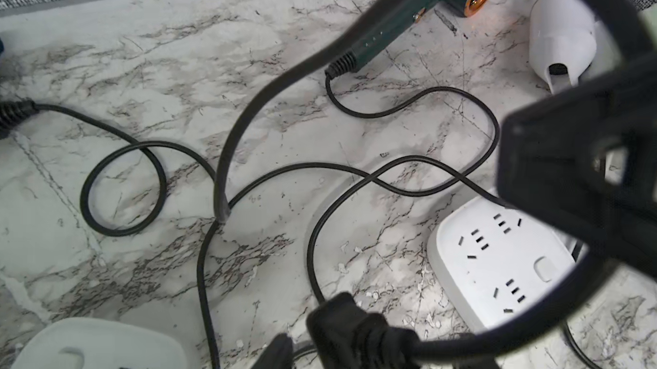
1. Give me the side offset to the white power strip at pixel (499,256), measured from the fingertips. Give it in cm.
The side offset from the fingertips to the white power strip at pixel (499,256) works out to 9.8 cm right.
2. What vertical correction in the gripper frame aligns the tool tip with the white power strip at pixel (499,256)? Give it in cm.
For the arm to point straight at the white power strip at pixel (499,256), its up/down shift in the gripper's frame is 8.1 cm down.
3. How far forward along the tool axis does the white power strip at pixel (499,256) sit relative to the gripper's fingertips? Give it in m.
Only counting the approach direction, the white power strip at pixel (499,256) is forward of the fingertip plane by 0.126 m.
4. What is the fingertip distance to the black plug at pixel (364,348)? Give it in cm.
The gap from the gripper tips to the black plug at pixel (364,348) is around 1.3 cm.
